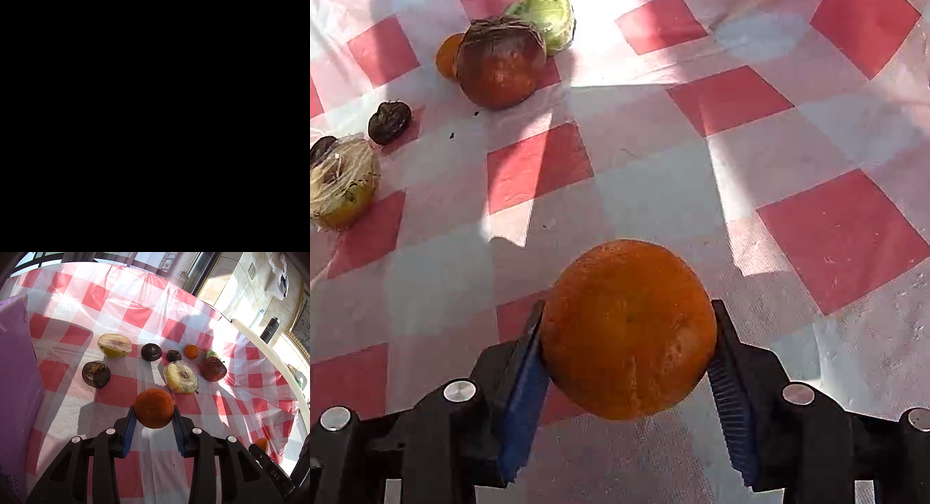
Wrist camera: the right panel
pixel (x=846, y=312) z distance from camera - 0.135 m.
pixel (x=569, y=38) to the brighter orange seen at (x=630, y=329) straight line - 0.284 m.
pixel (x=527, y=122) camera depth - 0.257 m.
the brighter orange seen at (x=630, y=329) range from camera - 0.090 m.
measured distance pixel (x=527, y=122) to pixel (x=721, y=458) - 0.220 m.
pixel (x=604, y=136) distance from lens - 0.228 m.
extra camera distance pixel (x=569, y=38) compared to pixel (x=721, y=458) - 0.186 m.
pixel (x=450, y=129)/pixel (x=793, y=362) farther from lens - Pixel (x=450, y=129).
